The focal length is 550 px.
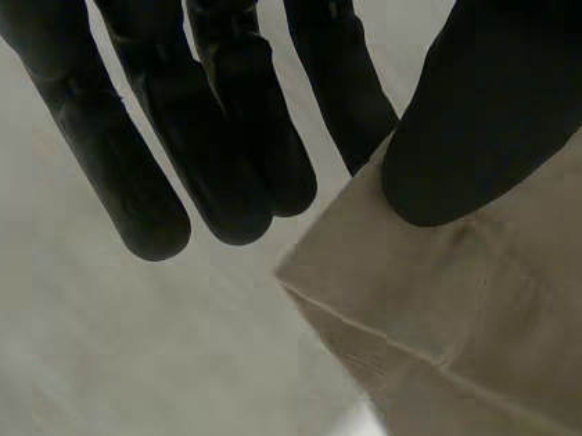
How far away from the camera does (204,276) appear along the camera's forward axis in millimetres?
632

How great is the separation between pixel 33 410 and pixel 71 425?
44 mm

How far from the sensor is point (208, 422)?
2.041 ft

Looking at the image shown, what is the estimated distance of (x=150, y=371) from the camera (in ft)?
2.015

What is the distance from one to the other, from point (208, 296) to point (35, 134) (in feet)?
0.863

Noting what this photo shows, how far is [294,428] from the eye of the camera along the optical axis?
639 mm

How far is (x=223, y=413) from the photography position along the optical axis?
0.626 m

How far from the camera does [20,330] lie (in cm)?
59.2

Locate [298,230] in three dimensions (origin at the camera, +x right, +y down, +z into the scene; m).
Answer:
(0.009, 0.016, 0.657)

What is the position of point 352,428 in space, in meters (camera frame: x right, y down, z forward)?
(0.072, 0.247, 0.622)

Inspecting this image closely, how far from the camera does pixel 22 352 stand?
1.941 ft

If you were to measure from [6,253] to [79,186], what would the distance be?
108 mm

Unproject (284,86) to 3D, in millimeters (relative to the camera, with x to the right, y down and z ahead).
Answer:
(-7, -158, 665)

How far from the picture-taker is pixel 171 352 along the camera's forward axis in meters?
0.620

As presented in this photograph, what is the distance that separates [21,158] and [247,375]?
0.352 meters

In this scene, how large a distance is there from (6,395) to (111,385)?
0.111 m

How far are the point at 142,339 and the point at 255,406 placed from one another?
154 mm

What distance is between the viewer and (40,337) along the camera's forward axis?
23.46 inches
